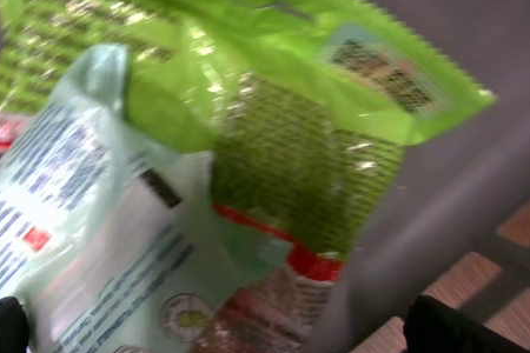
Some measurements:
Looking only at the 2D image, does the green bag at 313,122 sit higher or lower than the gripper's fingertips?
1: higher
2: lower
1
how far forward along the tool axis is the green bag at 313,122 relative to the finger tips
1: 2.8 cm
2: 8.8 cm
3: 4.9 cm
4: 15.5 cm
1
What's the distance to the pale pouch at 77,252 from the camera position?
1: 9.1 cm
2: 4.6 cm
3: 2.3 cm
1
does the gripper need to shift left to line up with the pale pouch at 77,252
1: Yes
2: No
1
